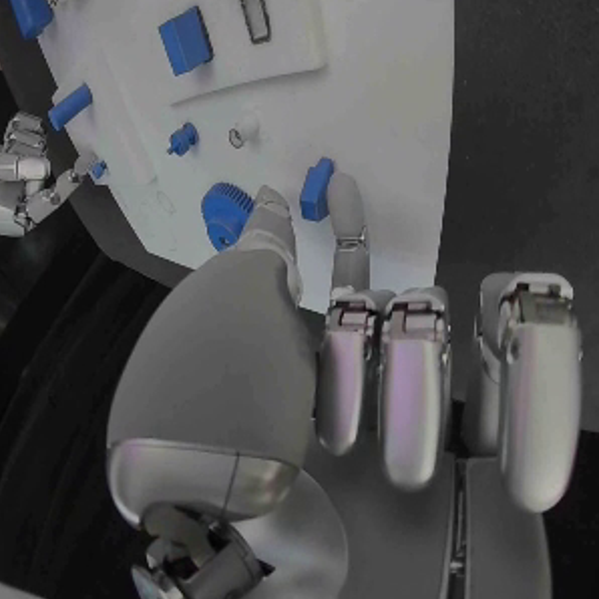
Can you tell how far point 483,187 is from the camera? ~0.103 m
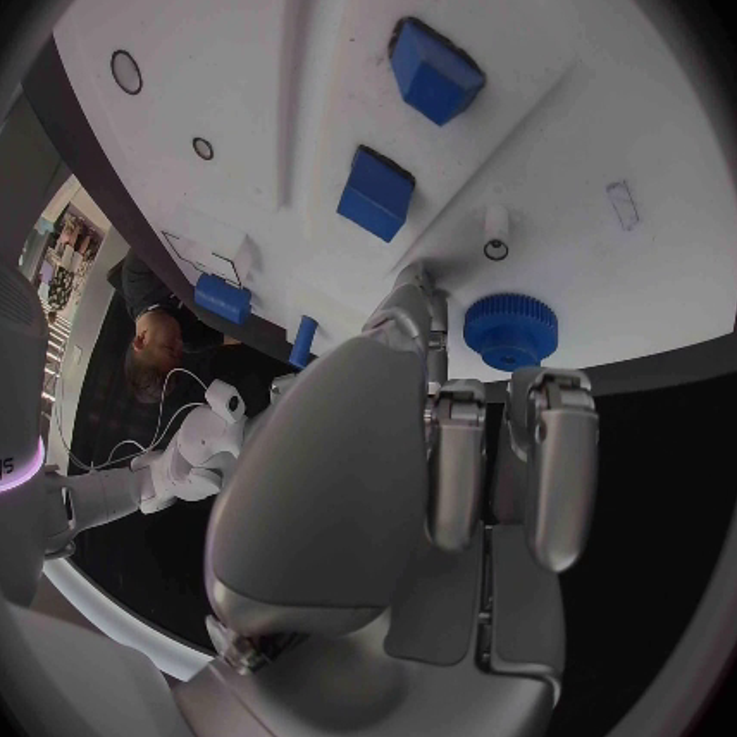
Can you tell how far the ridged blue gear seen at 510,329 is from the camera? ~0.117 m
